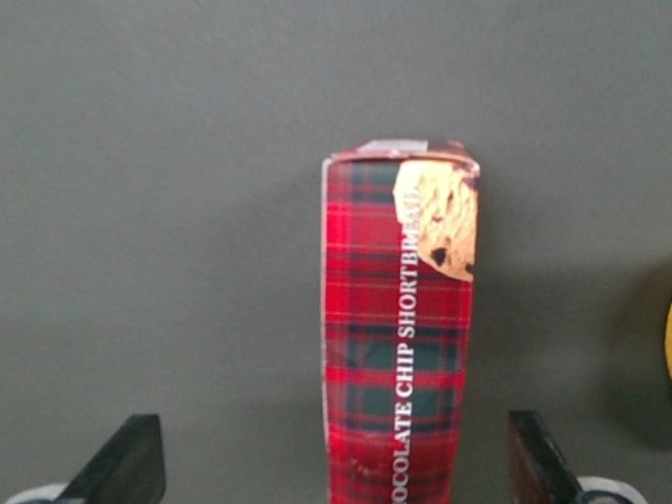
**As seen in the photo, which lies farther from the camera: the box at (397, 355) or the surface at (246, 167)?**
the surface at (246, 167)

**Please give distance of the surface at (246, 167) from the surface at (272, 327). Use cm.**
6.7cm

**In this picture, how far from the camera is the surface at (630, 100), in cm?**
21.8cm

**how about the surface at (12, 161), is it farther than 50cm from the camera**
no

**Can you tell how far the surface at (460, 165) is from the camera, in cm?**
14.8cm

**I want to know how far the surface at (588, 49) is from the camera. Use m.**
0.216m

